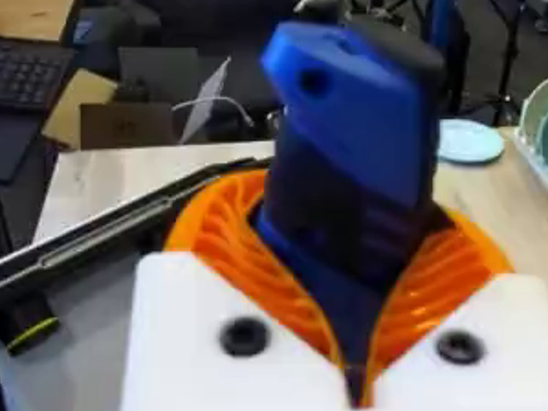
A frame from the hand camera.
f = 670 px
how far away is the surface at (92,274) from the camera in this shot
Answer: 1 foot
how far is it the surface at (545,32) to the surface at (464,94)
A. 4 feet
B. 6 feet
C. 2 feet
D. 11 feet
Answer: A.
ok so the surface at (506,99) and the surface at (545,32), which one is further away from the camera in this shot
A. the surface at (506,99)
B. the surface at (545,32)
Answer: B.
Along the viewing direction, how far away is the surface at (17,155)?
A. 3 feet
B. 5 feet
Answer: A.
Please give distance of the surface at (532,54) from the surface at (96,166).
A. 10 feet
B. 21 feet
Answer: A.
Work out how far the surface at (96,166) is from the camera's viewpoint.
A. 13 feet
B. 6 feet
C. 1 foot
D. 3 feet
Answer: D.
